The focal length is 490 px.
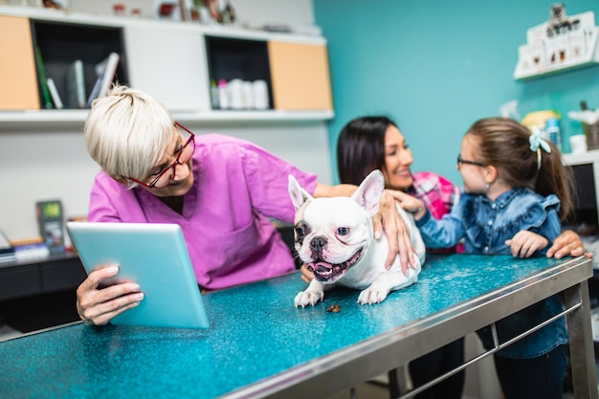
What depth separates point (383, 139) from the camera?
5.86 ft

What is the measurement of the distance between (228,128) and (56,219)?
3.74ft

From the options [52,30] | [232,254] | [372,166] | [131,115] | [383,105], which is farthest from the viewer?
[383,105]

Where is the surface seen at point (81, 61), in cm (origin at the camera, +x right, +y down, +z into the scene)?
(-116, -73, 259)

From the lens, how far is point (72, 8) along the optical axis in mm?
2586

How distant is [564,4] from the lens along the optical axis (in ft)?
6.72

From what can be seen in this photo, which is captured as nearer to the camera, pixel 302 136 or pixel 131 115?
pixel 131 115

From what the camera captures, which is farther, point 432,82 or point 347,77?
point 347,77

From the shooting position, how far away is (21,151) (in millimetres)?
2432

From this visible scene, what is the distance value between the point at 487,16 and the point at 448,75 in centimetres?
35

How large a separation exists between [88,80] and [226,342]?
2232 millimetres

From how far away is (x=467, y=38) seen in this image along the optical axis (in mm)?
2467

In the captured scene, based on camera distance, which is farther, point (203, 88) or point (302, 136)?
point (302, 136)

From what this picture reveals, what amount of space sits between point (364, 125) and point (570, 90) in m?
0.98

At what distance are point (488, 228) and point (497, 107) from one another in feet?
3.71

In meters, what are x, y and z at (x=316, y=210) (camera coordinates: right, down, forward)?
(0.03, 0.02, 0.97)

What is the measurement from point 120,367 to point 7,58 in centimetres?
192

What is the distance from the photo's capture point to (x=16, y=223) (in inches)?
94.7

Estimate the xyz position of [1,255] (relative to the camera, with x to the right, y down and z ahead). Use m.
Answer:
(-1.31, 0.25, 2.14)

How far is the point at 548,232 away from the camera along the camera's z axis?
4.28 ft

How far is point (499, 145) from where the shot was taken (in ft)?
4.66

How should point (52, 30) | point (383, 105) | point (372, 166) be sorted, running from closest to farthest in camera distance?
point (372, 166), point (52, 30), point (383, 105)

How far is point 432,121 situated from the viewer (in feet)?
8.96
